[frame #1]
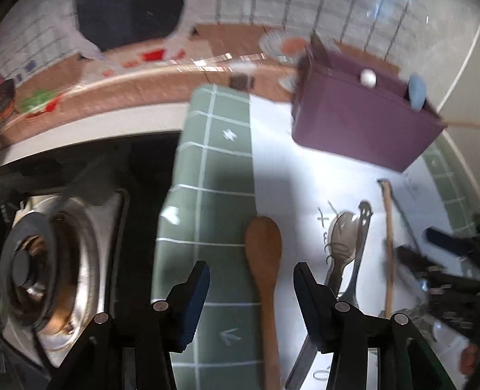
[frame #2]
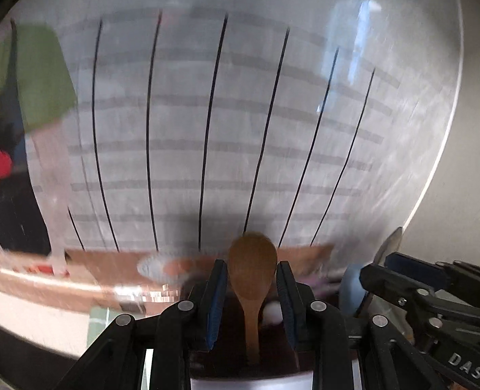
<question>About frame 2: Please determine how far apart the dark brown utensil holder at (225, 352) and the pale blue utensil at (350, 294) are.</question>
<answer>13.0 centimetres</answer>
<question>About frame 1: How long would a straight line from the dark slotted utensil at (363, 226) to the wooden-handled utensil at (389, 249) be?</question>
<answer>4.1 centimetres</answer>
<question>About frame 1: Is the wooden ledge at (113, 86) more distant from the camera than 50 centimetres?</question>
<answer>no</answer>
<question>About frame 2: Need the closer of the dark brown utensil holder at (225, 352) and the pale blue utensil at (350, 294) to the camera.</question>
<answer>the dark brown utensil holder</answer>
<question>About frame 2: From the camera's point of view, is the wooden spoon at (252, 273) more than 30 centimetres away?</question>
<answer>no</answer>
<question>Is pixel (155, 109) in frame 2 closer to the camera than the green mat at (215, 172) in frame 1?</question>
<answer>yes</answer>
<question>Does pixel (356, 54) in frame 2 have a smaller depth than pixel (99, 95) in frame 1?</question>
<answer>yes</answer>
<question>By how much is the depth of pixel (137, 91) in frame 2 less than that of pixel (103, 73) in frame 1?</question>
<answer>11.4 centimetres</answer>
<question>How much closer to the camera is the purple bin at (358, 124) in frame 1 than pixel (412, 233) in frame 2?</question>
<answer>5.1 centimetres</answer>
